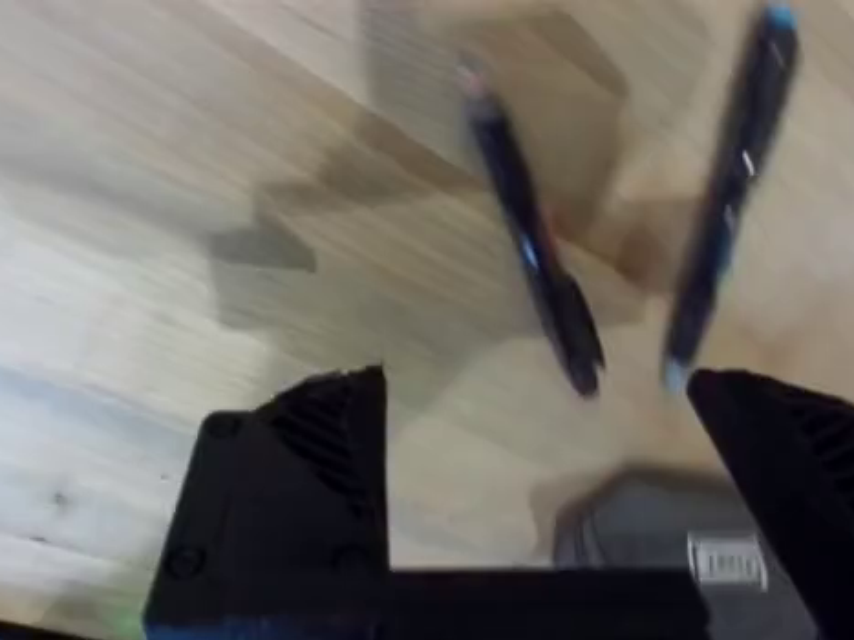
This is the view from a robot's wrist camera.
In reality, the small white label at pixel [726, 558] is 2.0 cm wide.
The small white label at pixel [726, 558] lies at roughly 29.6 cm from the camera.
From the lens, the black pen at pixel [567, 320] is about 25.4 cm away.
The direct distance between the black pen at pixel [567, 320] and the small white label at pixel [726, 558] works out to 13.9 cm.
